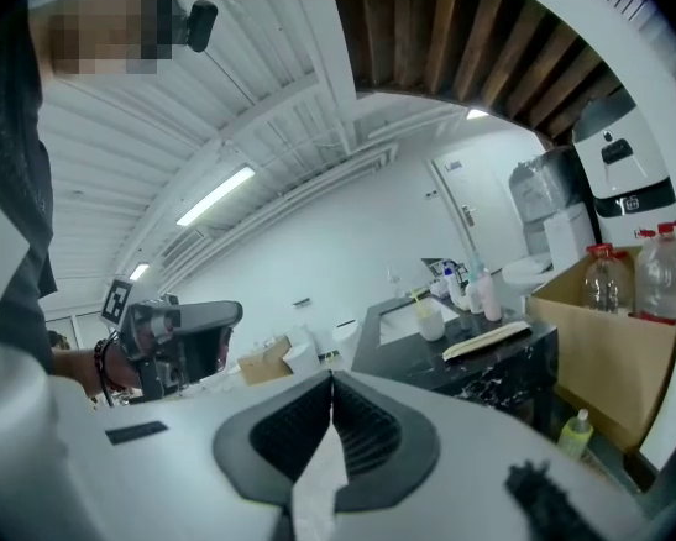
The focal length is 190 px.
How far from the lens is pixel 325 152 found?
247.2cm

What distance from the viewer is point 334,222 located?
9.562 ft

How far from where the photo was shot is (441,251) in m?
2.645

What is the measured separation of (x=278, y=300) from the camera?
3094 mm

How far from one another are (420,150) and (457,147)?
666mm

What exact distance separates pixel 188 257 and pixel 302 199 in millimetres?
2368

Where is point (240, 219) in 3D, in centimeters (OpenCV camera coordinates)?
(-177.7, -95.1, 312.2)

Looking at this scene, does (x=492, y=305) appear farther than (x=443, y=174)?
No

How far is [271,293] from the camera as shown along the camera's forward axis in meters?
3.117

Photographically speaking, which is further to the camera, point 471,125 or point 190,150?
point 471,125

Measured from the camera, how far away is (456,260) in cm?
260.4

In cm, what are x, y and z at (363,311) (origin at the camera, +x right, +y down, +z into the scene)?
(40.9, 64.9, 286.1)

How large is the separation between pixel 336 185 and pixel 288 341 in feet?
8.559

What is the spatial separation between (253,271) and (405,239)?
103.33 inches

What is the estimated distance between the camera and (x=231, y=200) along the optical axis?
2.525m

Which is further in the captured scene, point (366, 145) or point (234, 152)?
point (366, 145)

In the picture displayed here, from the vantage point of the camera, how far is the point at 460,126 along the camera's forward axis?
250.1 centimetres

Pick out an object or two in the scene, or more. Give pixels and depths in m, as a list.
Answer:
- cup (430,321): 0.466 m
